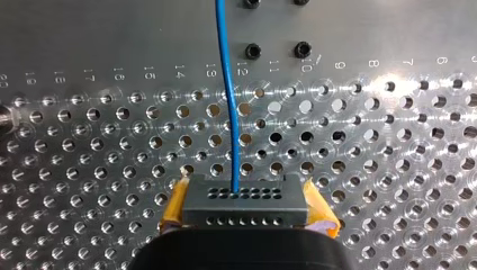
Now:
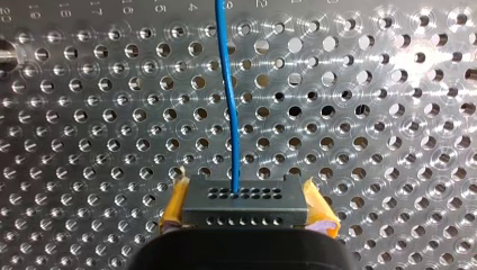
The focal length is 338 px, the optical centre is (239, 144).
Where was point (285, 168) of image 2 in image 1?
hidden
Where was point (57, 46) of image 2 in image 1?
[52, 109]
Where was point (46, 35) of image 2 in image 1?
[41, 100]
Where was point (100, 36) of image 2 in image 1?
[93, 100]
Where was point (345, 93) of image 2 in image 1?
[322, 150]
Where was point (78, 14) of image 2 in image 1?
[71, 80]
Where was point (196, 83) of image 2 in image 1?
[183, 142]
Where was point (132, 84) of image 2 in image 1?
[122, 144]
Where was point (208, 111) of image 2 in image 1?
[195, 168]
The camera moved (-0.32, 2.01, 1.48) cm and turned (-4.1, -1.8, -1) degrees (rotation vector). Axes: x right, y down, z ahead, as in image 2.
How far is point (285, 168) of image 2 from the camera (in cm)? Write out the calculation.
In image 1: hidden, so can't triangulate
Estimated depth ≈ 22.1 cm
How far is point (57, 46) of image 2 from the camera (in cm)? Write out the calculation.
In image 1: (52, 109)
Lens distortion: small
Without the rotation = (52, 109) rotated by (4.1, 1.8, 1) degrees = (65, 82)
Disparity in y = 82 − 46 = 36 px
Pixels from centre = 82 − 144 = -62 px
Depth = (focal length × move down − pixels from centre × move ahead) / disparity = (338 × 2.01 − (-62) × 1.48) / 36 = (679.38 − (-91.76)) / 36 = 771.14 / 36 = 21.4 cm
